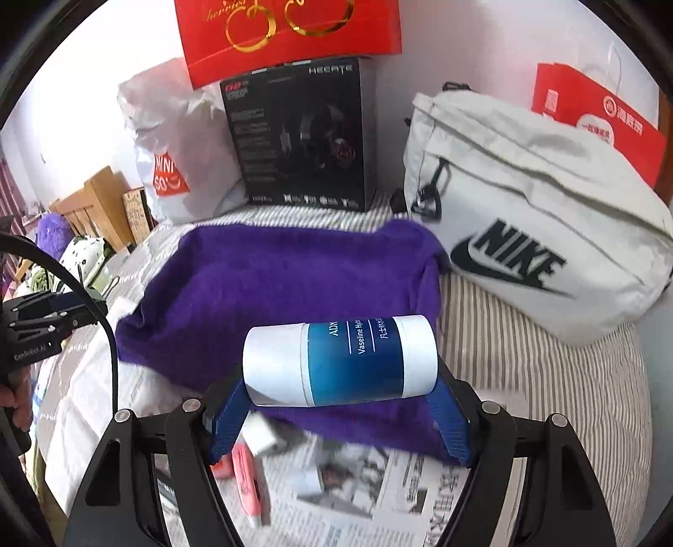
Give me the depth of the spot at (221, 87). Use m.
About 0.263m.
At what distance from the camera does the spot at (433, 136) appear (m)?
About 0.223m.
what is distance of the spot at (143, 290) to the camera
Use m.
About 0.316m.
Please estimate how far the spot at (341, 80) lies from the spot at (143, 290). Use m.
About 0.404m.
